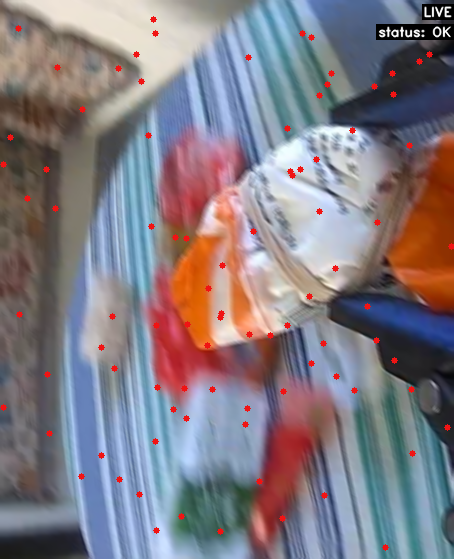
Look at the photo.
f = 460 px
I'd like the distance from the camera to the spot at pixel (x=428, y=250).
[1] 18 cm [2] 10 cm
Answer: [2] 10 cm
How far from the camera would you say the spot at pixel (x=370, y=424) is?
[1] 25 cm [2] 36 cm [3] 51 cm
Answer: [1] 25 cm
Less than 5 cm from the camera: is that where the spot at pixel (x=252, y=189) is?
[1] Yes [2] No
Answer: [2] No
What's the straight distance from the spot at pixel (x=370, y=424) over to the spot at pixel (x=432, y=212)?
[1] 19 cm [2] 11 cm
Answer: [1] 19 cm
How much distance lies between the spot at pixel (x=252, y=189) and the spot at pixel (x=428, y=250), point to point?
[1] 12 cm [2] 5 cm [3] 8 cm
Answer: [2] 5 cm
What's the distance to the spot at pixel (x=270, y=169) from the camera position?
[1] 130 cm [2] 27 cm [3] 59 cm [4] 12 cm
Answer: [4] 12 cm
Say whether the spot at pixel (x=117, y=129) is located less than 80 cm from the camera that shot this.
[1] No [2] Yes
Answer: [1] No
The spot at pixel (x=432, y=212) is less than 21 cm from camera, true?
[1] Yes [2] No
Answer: [1] Yes
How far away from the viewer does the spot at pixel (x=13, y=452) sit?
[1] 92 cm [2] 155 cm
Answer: [1] 92 cm
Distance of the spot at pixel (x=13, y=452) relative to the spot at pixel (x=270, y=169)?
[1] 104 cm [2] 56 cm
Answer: [1] 104 cm
